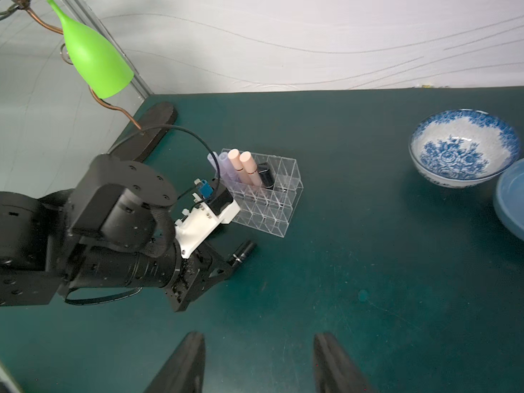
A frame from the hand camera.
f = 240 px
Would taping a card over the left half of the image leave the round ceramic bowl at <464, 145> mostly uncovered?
yes
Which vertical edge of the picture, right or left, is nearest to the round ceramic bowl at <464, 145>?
right
